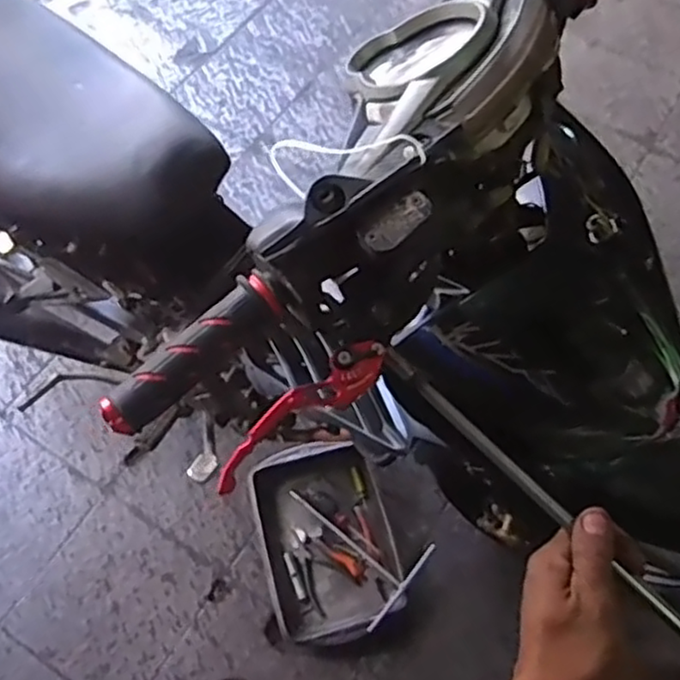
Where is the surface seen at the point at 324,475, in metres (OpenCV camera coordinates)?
(-0.032, 0.271, 1.384)

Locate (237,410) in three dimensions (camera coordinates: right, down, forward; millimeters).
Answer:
(-162, 112, 1097)

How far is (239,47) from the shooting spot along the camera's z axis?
1.936m

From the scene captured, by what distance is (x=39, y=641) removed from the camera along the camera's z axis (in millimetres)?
1268

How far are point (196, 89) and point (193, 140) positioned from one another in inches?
43.57

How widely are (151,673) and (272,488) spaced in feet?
1.262

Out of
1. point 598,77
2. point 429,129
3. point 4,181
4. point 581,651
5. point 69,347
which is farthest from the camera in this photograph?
point 598,77

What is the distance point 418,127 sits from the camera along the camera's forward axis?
1.535 ft

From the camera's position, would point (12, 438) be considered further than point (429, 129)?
Yes

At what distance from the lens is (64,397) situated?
1468 millimetres

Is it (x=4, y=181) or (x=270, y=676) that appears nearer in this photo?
(x=4, y=181)

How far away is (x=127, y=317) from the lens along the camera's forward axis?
1161mm

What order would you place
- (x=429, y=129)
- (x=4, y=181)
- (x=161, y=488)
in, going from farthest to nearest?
(x=161, y=488) > (x=4, y=181) > (x=429, y=129)

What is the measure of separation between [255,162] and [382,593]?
106.4cm

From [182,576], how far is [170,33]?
1472 mm

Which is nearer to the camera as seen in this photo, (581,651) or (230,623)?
(581,651)

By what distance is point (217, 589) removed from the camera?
1.303 metres

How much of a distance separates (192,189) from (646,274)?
551 millimetres

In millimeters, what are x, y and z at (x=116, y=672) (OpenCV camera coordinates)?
(-399, 594, 1244)

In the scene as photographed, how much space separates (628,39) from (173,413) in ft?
5.460

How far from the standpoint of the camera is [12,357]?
1506 mm

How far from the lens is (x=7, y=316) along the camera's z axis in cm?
117.4

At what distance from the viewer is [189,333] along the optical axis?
0.449 m
